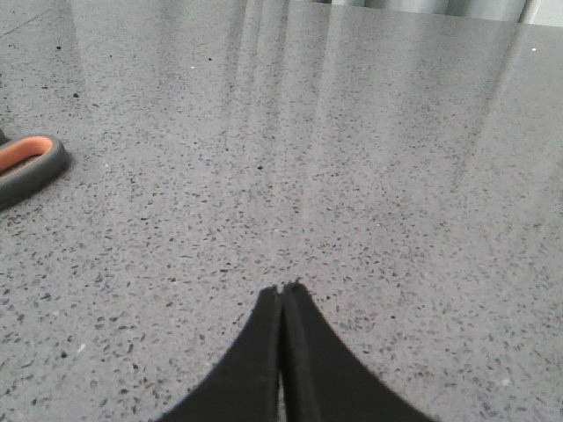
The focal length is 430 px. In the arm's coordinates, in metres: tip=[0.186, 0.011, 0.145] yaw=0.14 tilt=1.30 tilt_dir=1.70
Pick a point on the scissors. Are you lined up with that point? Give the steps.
Scissors: at (41, 162)
Where the gripper would land if lowered vertically: (281, 395)
Offset right in the image ≈ -0.117 m
Offset up in the image ≈ 0.109 m
Image right, in the arm's axes = (cos(yaw), sin(yaw)) = (cos(0.14), sin(0.14)) = (0.990, 0.140)
Image up, in the arm's axes = (-sin(yaw), cos(yaw)) = (-0.140, 0.990)
Move = offset right × image right + offset up × image up = -0.117 × (0.990, 0.140) + 0.109 × (-0.140, 0.990) = (-0.131, 0.092) m
Goal = tip + move = (0.186, 0.011) + (-0.131, 0.092) = (0.055, 0.103) m
Length of the move = √((-0.131)² + 0.092²) = 0.160 m
Lined up (within 0.02 m)? 0.160 ≥ 0.02, so no
